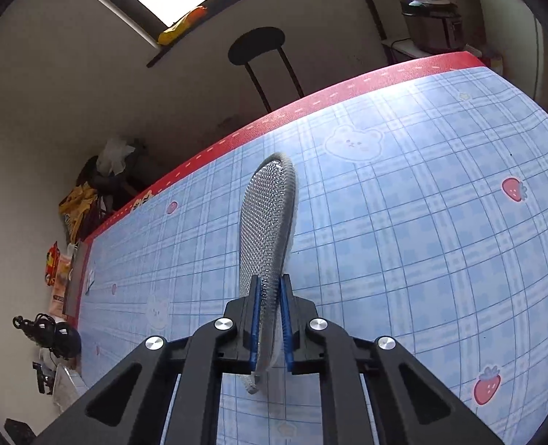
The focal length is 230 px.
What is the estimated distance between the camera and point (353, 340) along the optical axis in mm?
73

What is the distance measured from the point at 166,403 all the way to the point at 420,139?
0.26 meters

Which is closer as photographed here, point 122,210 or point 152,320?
point 152,320

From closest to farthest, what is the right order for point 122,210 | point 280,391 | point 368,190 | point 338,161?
point 280,391
point 368,190
point 338,161
point 122,210

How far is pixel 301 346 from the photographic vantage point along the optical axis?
0.07 metres

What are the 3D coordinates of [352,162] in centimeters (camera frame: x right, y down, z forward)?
(7.8, -5.9, 20.8)

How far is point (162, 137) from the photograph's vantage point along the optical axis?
1.07 meters

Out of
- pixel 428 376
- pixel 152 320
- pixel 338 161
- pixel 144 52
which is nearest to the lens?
pixel 428 376

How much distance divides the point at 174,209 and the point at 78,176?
44.50 inches

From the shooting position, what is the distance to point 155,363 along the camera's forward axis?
56 mm

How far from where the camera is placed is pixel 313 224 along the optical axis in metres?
0.20

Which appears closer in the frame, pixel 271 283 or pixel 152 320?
pixel 271 283

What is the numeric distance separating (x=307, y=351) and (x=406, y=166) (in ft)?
0.59

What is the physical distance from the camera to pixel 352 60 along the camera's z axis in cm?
89.1

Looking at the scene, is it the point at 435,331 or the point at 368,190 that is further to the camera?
the point at 368,190

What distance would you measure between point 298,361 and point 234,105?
1169mm

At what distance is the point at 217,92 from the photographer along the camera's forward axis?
0.94 meters

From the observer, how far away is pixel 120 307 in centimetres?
32.1

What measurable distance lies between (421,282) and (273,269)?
0.361 ft

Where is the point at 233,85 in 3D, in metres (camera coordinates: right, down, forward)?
(-0.192, -0.659, 0.926)

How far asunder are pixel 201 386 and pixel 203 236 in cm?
23.8

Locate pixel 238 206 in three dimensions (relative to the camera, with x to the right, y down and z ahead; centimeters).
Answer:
(-4.1, -1.9, 26.4)

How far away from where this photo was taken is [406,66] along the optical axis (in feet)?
0.73
